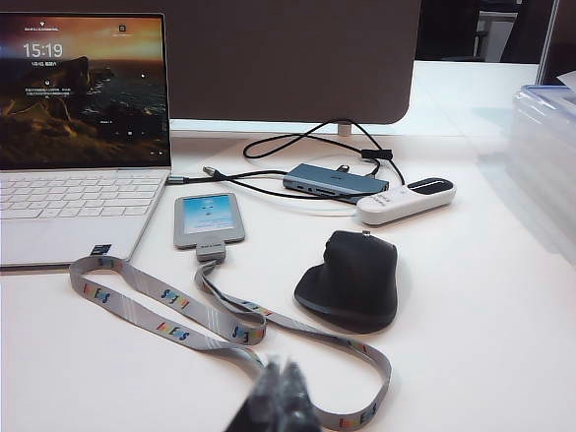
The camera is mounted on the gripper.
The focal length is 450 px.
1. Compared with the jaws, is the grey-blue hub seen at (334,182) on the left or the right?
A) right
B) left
A)
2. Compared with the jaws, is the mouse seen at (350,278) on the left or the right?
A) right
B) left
A)
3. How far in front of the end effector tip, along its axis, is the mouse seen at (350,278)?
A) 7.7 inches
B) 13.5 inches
A)
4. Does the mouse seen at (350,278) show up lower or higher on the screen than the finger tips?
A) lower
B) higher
B)
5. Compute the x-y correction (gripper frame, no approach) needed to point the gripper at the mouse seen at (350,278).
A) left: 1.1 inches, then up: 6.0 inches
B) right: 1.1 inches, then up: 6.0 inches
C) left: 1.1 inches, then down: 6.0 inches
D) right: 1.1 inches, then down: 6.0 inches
D)
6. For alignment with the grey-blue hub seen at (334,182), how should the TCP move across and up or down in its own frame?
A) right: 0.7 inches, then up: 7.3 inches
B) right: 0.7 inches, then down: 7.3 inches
B)
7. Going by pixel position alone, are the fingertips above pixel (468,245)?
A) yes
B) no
B)
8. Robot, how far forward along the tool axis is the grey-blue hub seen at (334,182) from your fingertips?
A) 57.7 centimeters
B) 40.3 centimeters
B)
